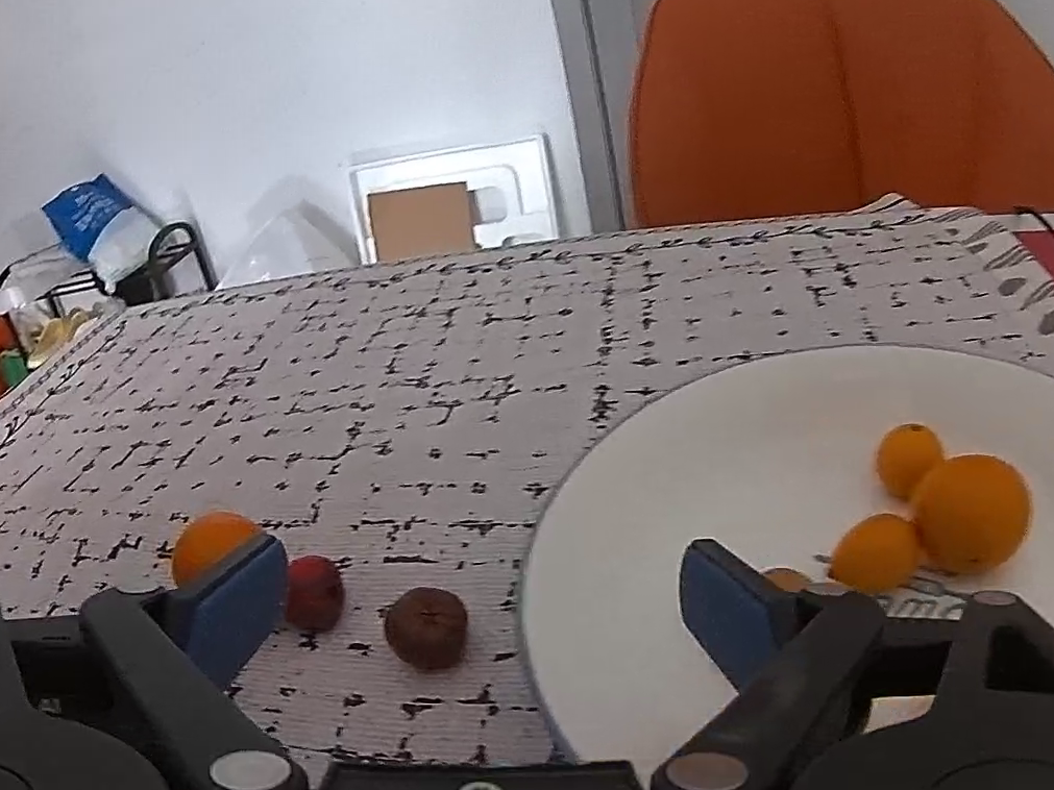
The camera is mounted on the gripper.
Query: Sorting by position in the frame with the lowest in the image listed first, which of the small dark brown round fruit at pixel x=426, y=626 or the yellow fruit at pixel x=971, y=503 comes first?
Result: The small dark brown round fruit
Query: If the small red fruit at pixel x=311, y=578 slid into the yellow fruit at pixel x=971, y=503, which way would the yellow fruit at pixel x=971, y=503 get knocked from the camera's view, left or right?
Result: Right
